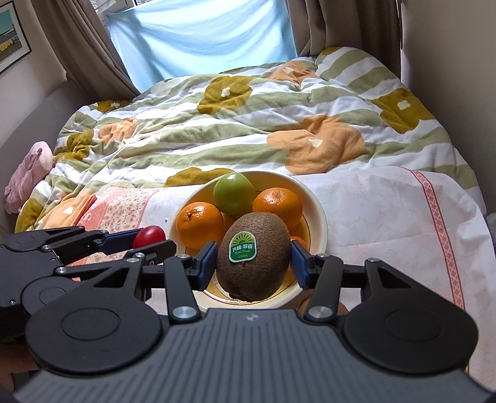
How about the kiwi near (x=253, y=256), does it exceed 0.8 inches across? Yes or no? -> yes
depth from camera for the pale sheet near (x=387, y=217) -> 10.2 inches
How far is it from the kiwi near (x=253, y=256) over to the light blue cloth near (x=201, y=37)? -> 58.2 inches
